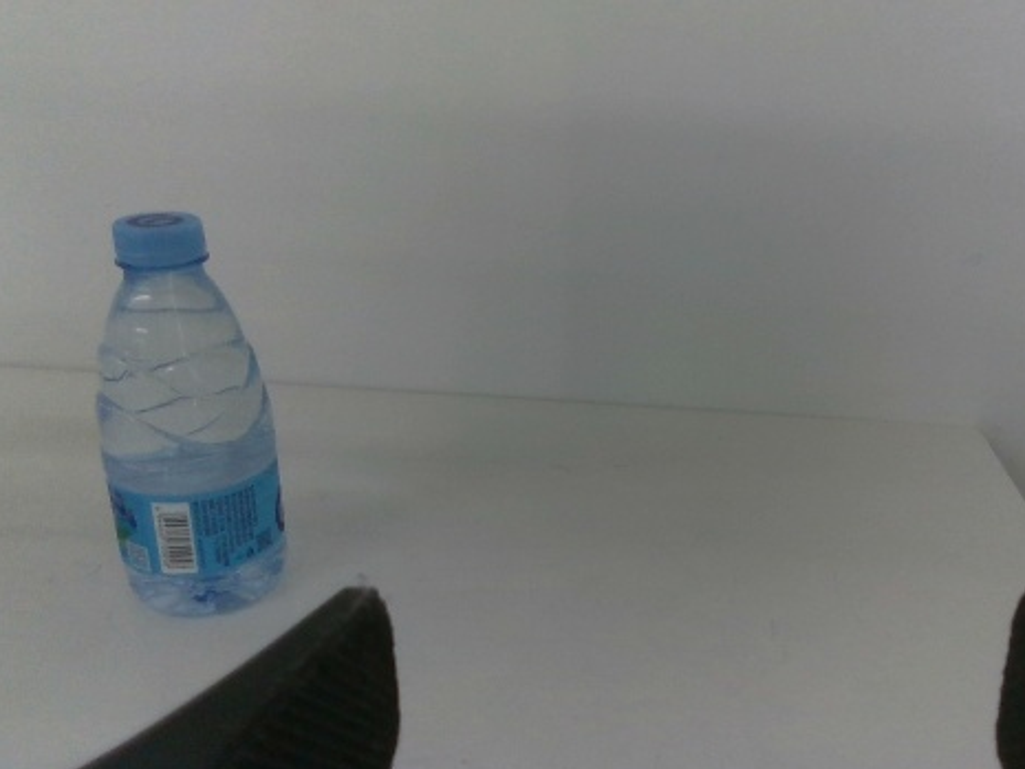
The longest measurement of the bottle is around 0.166 m.
